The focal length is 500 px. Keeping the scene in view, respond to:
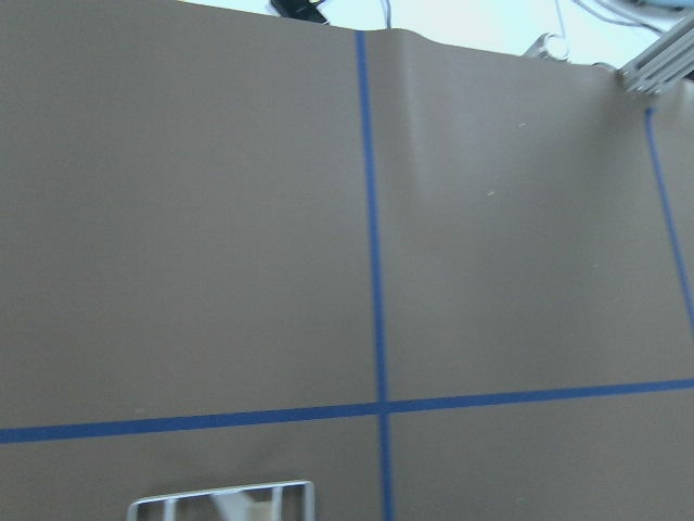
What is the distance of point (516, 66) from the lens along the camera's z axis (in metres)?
0.619

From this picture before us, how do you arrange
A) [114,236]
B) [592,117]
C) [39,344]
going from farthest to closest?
[592,117] → [114,236] → [39,344]

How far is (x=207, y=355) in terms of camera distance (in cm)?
41.6

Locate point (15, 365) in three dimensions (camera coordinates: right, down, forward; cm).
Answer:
(-24.6, 7.6, 37.2)

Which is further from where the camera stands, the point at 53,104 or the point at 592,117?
the point at 592,117

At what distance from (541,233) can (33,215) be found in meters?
0.494

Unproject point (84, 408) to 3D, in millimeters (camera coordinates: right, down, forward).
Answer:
(-198, 110, 378)

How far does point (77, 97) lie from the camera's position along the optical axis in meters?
0.441

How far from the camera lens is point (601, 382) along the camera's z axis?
0.530m

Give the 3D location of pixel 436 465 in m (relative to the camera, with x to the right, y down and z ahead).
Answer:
(0.080, 0.181, 0.450)

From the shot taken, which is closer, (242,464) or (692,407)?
(242,464)

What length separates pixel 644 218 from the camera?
0.616m

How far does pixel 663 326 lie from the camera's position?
579 mm

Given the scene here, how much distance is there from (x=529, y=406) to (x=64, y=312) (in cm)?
42.6

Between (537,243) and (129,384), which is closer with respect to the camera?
(129,384)

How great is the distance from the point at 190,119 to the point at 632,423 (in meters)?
0.542

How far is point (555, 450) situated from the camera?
0.491 m

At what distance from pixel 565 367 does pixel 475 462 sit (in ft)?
0.474

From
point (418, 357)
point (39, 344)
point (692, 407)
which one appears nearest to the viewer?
point (39, 344)

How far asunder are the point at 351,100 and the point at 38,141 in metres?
0.294

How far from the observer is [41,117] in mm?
427

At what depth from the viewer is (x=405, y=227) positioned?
1.666 ft

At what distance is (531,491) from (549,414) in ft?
0.247
